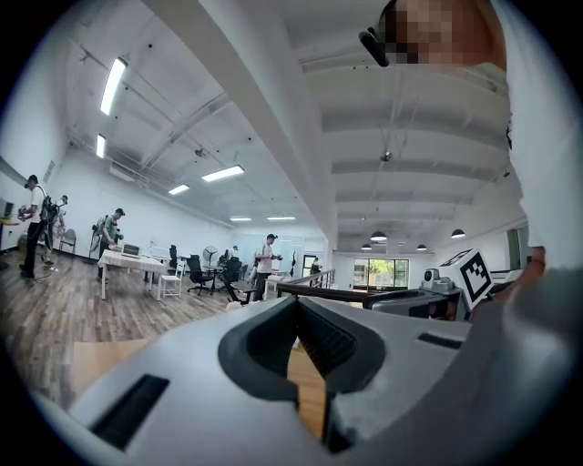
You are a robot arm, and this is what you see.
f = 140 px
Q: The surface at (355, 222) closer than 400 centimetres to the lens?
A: no
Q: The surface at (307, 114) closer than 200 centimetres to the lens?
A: yes
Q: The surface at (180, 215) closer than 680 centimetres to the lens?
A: yes
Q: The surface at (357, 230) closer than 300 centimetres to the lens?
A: no
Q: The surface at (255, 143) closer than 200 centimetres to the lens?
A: no
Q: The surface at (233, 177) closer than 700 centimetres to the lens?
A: yes
